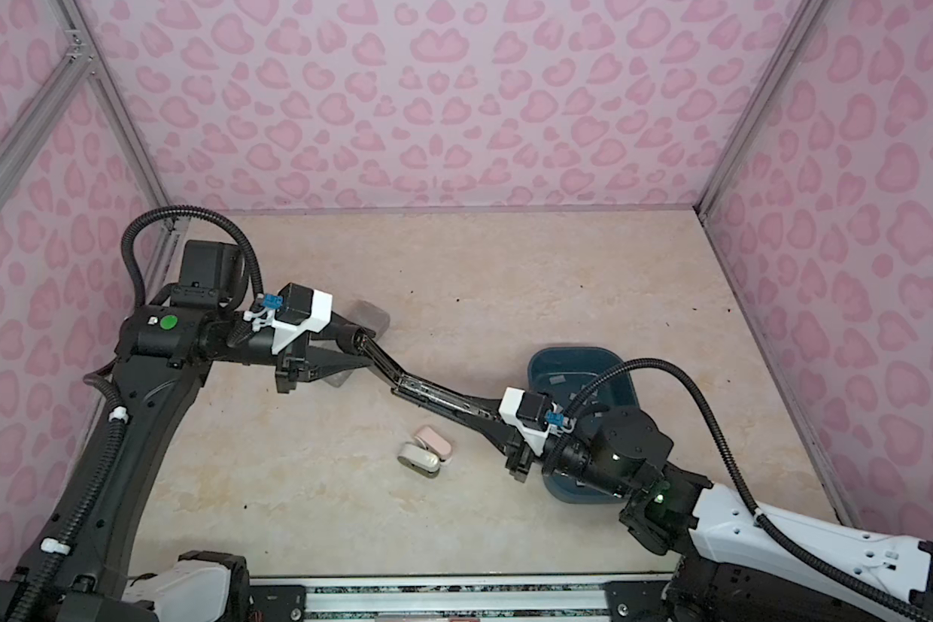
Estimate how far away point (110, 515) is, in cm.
41.6
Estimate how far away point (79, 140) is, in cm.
96.5
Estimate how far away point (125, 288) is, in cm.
111.6
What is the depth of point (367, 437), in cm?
91.0
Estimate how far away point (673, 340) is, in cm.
103.0
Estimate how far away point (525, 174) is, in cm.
120.7
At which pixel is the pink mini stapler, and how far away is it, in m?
(431, 439), 0.877 m
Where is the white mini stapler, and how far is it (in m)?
(414, 457), 0.864 m
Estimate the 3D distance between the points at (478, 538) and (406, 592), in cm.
12.4
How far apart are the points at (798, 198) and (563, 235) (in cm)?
41.8
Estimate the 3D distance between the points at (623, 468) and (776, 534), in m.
0.137
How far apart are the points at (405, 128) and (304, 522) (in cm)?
72.1
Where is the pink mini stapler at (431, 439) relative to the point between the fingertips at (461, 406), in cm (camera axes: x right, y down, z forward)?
-3.0, 9.8, 17.7
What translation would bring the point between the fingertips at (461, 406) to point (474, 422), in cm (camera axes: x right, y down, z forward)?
1.5, 1.8, -0.6
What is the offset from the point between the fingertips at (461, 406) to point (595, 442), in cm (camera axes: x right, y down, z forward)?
13.3, 1.2, -10.0
